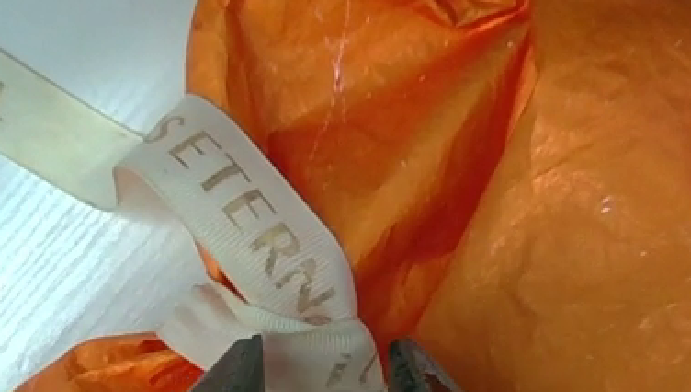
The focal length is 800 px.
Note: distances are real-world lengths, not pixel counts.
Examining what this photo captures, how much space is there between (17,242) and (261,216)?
8.8 cm

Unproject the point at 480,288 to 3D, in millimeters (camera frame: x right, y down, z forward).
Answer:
(26, 18, 154)

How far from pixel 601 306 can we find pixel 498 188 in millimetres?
30

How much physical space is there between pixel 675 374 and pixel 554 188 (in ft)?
0.135

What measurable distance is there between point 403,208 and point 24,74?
0.113 m

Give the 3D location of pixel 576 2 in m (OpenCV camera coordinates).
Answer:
(0.049, -0.040, 0.172)

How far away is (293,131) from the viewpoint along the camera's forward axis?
180mm

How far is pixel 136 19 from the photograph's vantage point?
0.217 meters

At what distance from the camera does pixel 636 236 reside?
14.9 centimetres

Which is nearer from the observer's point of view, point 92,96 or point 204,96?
point 204,96

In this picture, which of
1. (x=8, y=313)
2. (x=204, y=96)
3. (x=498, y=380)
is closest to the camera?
(x=498, y=380)

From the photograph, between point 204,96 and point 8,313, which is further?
point 8,313

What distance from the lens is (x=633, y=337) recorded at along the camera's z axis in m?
0.146

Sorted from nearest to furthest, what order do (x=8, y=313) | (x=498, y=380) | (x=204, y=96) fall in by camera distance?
(x=498, y=380), (x=204, y=96), (x=8, y=313)

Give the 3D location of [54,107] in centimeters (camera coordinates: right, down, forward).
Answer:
(-7.8, -2.3, 21.3)

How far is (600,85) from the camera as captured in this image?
6.40 inches

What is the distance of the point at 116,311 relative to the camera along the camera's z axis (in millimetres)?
207

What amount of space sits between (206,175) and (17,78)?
0.086m

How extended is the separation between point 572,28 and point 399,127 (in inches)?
1.62

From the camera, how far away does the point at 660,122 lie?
0.161 metres

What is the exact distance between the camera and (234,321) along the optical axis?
0.160 m

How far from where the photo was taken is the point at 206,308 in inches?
6.55
